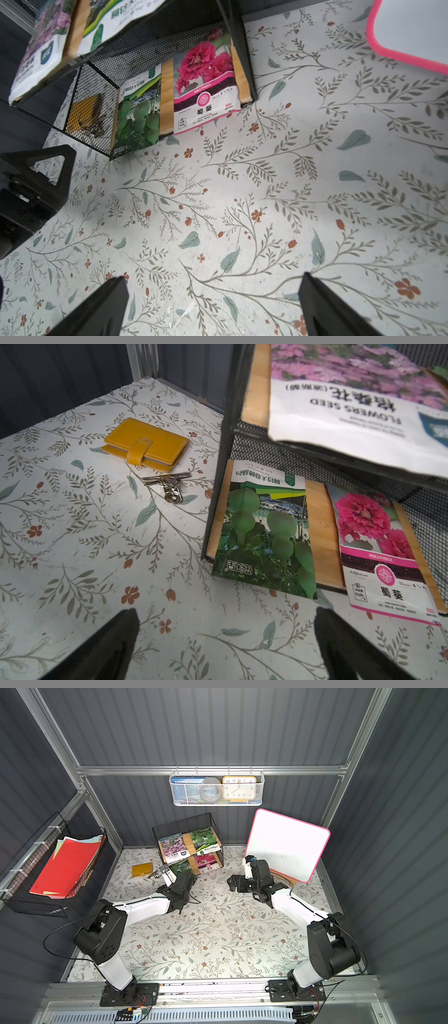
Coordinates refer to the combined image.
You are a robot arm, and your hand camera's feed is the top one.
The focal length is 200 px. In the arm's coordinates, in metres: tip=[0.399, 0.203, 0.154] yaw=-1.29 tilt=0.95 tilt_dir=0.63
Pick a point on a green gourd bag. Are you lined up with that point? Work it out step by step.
Green gourd bag: pixel (136, 123)
Spot straight below the gripper: (273, 277)
Offset right in the image ≈ -0.228 m
Offset up in the image ≈ 0.245 m
Image right, in the arm's axes = (cos(yaw), sin(yaw)) = (cos(-1.29), sin(-1.29)) = (0.277, -0.961)
Image up, in the arm's axes = (-sin(yaw), cos(yaw)) = (0.961, 0.277)
Move = offset right × image right + offset up × image up = -0.228 × (0.277, -0.961) + 0.245 × (0.961, 0.277) = (0.172, 0.287) m
New position = tip + move = (0.399, 0.203) + (0.172, 0.287) = (0.571, 0.490) m
Distance to move = √(0.172² + 0.287²) = 0.335 m
Lined up (within 0.02 m)? 0.335 ≥ 0.02, so no
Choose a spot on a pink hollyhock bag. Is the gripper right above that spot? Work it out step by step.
Pink hollyhock bag: pixel (204, 89)
Spot straight below the gripper: (273, 277)
Offset right in the image ≈ -0.080 m
Offset up in the image ≈ 0.258 m
Image right, in the arm's axes = (cos(yaw), sin(yaw)) = (cos(-1.29), sin(-1.29)) = (0.277, -0.961)
Image up, in the arm's axes = (-sin(yaw), cos(yaw)) = (0.961, 0.277)
Move = offset right × image right + offset up × image up = -0.080 × (0.277, -0.961) + 0.258 × (0.961, 0.277) = (0.226, 0.148) m
New position = tip + move = (0.399, 0.203) + (0.226, 0.148) = (0.625, 0.351) m
Distance to move = √(0.226² + 0.148²) = 0.270 m
Lined up (within 0.02 m)? 0.270 ≥ 0.02, so no
